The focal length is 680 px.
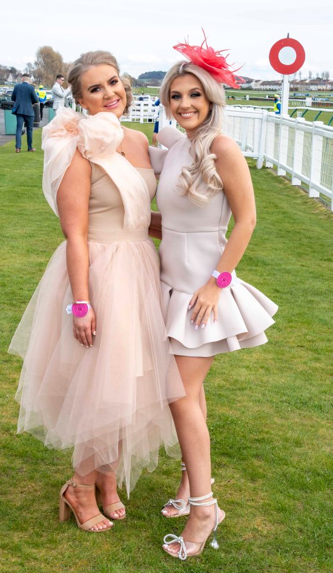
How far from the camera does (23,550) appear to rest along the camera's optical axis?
2.88 m

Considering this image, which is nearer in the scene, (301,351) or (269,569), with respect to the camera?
(269,569)

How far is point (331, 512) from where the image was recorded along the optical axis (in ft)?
10.5

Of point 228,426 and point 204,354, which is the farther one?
point 228,426

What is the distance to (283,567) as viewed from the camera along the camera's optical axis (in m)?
2.82

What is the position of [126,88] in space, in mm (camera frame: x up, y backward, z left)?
(882, -3029, 177)

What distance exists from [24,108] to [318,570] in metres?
17.0

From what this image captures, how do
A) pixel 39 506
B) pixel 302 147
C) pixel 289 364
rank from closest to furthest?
pixel 39 506 < pixel 289 364 < pixel 302 147

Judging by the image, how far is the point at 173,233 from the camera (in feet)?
9.28

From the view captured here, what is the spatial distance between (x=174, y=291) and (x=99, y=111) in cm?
84

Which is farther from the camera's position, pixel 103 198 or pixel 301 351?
pixel 301 351

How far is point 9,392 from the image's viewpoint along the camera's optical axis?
445 centimetres

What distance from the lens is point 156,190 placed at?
3013 mm

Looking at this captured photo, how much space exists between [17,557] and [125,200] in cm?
156

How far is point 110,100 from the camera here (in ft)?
9.48

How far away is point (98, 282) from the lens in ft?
9.35

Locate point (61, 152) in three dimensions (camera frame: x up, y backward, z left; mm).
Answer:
(559, -2829, 437)

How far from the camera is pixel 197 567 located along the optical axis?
2787 mm

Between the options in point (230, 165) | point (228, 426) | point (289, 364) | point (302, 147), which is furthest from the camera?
point (302, 147)

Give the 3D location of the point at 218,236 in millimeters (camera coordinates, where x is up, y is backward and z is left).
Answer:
(206, -2782, -212)

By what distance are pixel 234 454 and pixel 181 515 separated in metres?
0.69

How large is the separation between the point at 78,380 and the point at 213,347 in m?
0.58

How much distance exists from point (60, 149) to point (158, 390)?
42.6 inches
